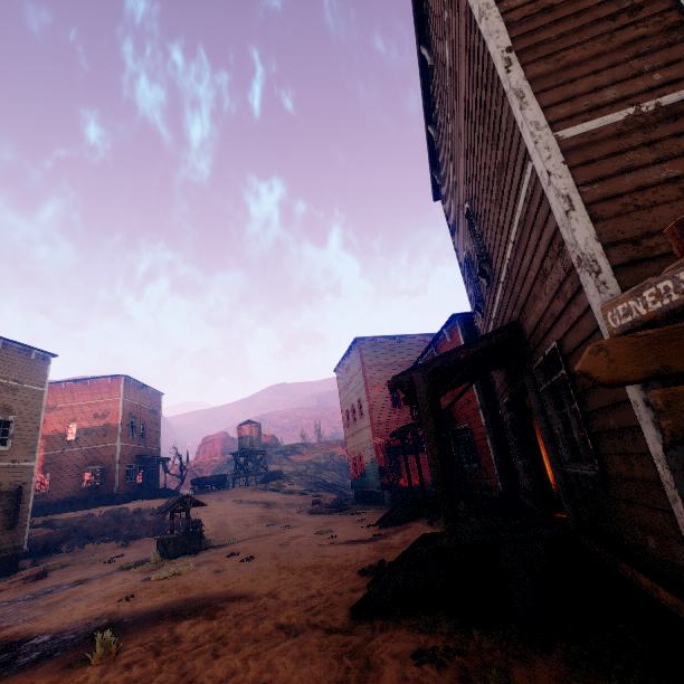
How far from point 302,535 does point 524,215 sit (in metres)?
14.7

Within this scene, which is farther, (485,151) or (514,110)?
(485,151)

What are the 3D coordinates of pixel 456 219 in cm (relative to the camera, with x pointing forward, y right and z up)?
(1015, 327, 346)

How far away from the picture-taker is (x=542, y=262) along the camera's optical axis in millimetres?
4106

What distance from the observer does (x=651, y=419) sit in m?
2.60

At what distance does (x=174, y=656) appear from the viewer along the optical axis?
5.45 metres

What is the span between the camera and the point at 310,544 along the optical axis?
41.5ft

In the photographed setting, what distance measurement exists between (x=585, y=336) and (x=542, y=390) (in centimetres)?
213

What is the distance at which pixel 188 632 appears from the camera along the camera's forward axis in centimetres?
631

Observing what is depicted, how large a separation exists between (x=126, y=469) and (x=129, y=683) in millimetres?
32243

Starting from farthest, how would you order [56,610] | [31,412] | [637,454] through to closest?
[31,412] > [56,610] > [637,454]

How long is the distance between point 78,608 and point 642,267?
1307 centimetres

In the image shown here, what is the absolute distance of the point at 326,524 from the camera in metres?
17.0

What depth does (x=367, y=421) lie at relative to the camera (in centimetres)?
2438

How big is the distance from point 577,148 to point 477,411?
10.2 m

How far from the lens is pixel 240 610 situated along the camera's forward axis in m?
6.97

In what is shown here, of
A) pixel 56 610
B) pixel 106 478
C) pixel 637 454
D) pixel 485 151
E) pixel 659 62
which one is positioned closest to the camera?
pixel 637 454

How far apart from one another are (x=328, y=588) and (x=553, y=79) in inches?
362

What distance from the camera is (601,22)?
371 centimetres

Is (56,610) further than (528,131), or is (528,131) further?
(56,610)

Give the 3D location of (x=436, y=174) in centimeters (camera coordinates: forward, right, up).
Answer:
(1166, 309, 541)

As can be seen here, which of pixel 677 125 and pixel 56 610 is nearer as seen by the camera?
pixel 677 125

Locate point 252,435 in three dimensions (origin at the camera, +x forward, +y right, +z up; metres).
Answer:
(37.63, -9.41, -9.86)
